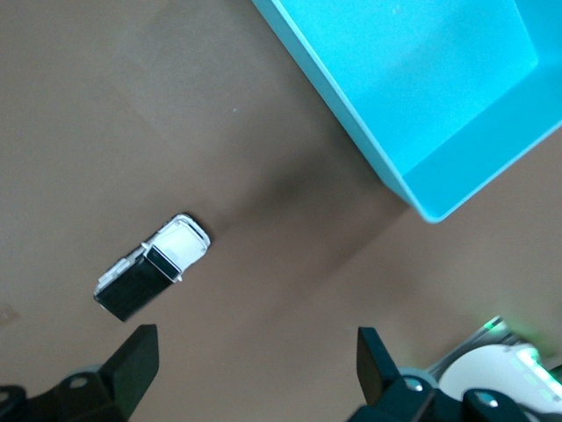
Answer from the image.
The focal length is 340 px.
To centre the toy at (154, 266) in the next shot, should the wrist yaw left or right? left
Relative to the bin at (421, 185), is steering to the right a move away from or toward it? toward
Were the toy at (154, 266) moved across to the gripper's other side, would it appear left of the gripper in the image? no
